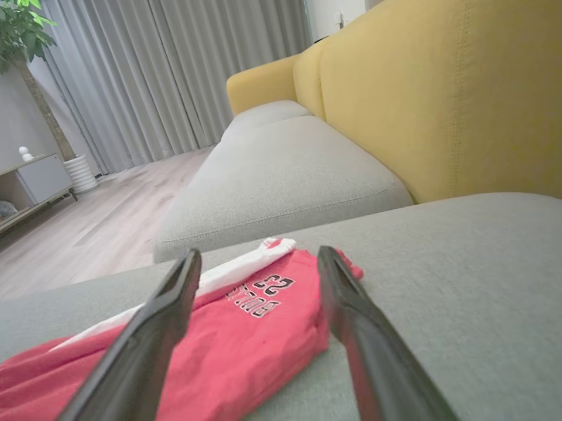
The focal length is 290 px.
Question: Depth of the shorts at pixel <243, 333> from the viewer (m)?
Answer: ~0.232m.

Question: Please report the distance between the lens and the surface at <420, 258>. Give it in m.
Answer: ~0.307m.

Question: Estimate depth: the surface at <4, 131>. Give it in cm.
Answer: ~232.0cm.

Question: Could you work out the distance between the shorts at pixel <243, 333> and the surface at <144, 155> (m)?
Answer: ~3.734m.

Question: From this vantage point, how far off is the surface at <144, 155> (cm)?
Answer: ~348.6cm.

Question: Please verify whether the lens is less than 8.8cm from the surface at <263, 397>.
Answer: No.

